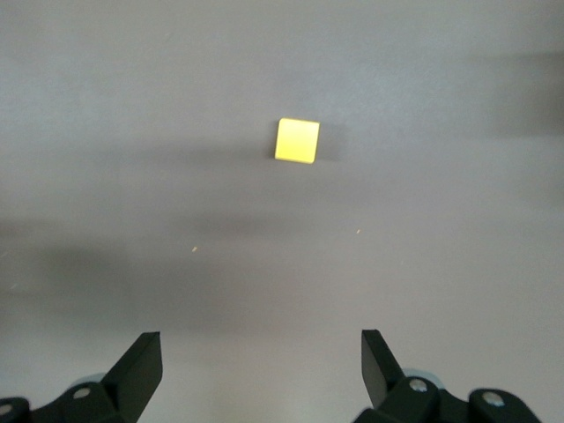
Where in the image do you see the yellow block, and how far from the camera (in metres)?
(297,139), 0.429 metres

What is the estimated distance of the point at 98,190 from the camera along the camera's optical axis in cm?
50.4

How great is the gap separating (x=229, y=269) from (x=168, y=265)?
9.5 centimetres

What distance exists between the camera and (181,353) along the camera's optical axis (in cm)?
56.4

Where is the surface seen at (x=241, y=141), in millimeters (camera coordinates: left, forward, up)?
(59, 473, 99)

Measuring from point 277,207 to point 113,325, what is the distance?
342mm

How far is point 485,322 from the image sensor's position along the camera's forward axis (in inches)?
20.29

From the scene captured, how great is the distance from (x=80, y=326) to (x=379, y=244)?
0.504 metres

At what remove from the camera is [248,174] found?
48.4 centimetres

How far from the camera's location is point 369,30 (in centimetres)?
42.8

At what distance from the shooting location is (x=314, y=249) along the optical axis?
0.505 m

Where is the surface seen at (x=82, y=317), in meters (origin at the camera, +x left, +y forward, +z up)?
(0.334, 0.560, -0.174)

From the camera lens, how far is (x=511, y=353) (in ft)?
1.724

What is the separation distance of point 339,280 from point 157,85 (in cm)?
38.0

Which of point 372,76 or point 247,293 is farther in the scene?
point 247,293

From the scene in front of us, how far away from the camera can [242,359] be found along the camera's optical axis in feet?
1.833

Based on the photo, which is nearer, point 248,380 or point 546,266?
point 546,266

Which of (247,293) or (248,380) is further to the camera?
(248,380)
